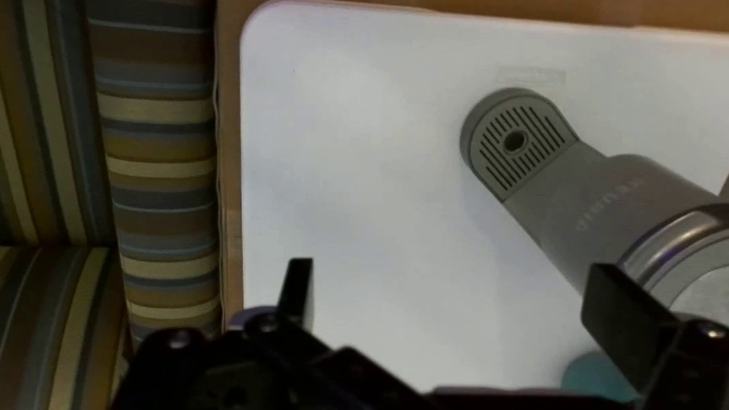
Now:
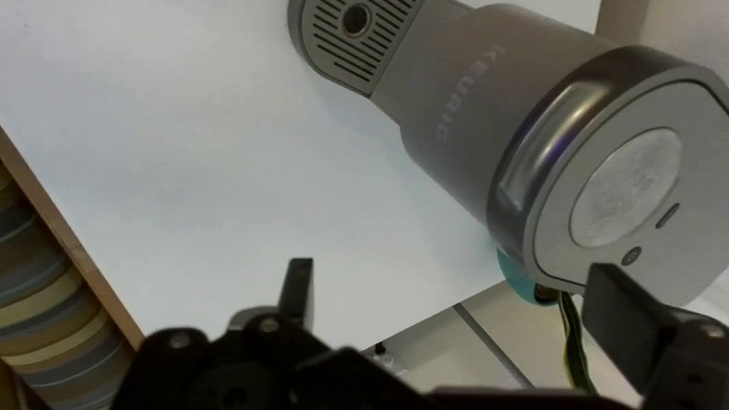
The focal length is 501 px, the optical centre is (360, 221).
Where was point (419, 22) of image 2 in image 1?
[562, 159]
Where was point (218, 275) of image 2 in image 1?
[321, 303]
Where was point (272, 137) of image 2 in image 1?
[413, 206]
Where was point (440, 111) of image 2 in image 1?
[582, 210]
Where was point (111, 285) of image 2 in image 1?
[243, 275]
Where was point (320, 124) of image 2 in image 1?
[452, 211]
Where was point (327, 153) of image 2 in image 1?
[448, 236]
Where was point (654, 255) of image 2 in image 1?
hidden
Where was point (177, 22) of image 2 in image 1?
[387, 101]
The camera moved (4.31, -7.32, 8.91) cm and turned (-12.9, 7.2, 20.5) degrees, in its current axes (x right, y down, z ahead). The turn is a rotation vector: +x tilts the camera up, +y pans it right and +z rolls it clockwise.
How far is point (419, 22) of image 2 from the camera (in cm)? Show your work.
In image 1: (562, 159)
Lens distortion: small
Corrected for the turn = (562, 159) rotated by (12.9, -7.2, -20.5) degrees = (449, -13)
Shift in y = -13 - 22 = -35 px
Pixels from centre = -13 - 221 = -234 px
Depth = (focal length * move down - pixels from centre * move ahead) / shift = (501 * (-7.32) - (-234) * 8.91) / (-35) = (-3667.32 - (-2084.94)) / (-35) = -1582.38 / (-35) = 45.2 cm
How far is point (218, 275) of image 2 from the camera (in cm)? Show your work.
In image 1: (321, 303)
Lens distortion: small
Corrected for the turn = (321, 303) rotated by (12.9, -7.2, -20.5) degrees = (270, 212)
Shift in y = 212 - 275 = -63 px
Pixels from centre = 212 - 221 = -9 px
Depth = (focal length * move down - pixels from centre * move ahead) / shift = (501 * (-7.32) - (-9) * 8.91) / (-63) = (-3667.32 - (-80.19)) / (-63) = -3587.13 / (-63) = 56.9 cm
